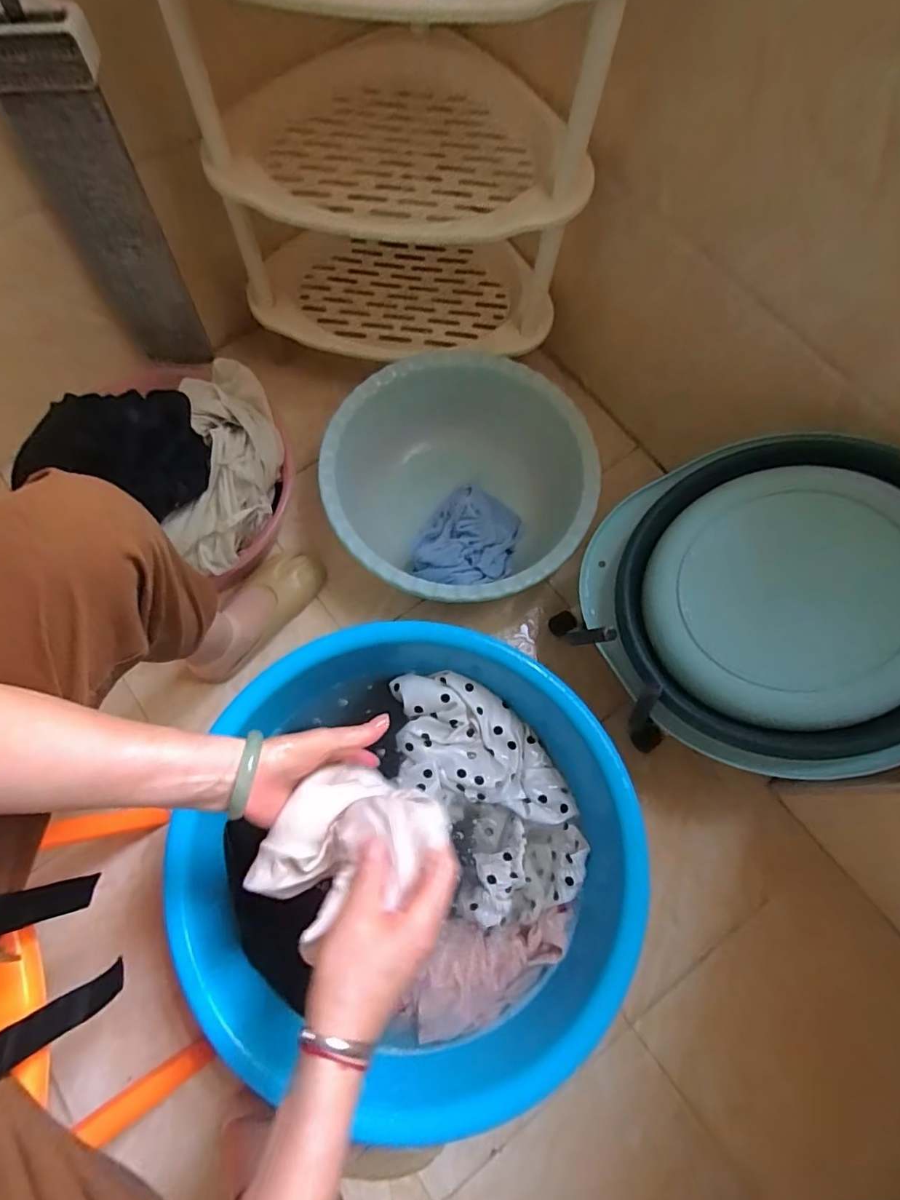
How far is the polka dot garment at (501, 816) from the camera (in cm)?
66.1
